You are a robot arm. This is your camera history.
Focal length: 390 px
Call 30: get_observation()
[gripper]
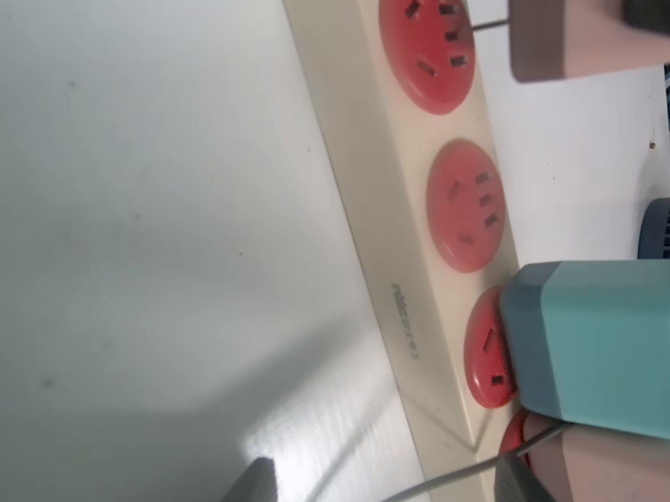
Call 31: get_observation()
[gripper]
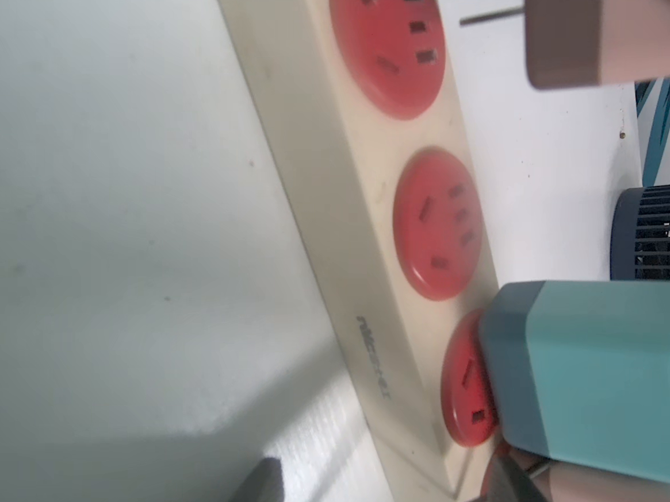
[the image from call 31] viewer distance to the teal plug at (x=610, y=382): 80 millimeters
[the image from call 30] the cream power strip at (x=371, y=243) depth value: 116 millimeters
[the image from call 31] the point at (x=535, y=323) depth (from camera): 90 millimeters
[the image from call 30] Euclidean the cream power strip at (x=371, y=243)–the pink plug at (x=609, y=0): 78 millimeters
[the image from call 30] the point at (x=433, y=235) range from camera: 104 millimeters
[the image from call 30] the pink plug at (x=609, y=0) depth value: 73 millimeters
